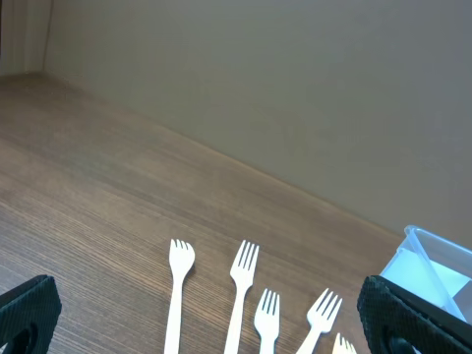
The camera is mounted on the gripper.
I'd like to know the vertical offset, gripper frame, from my fingers' line to the white handle @ (234, 332). Answer in centimetres. Format: JSON Positive means down.
=> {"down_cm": 18.7}
Which way to the white fork @ (182, 250) from the tool tip, left or right? Format: JSON
=> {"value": "left"}
Which way is the white handle @ (234, 332) from the fingertips, left or right, and how far in centimetres? Format: JSON Count right as positive.
=> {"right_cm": 2.2}
19cm forward along the gripper axis — would that still leave it short of the white handle @ (234, 332)? Format: JSON
=> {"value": false}
how much further does the gripper need to advance to be level with the white fork @ (182, 250)
Answer in centimetres. Format: JSON
=> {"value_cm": 20.7}
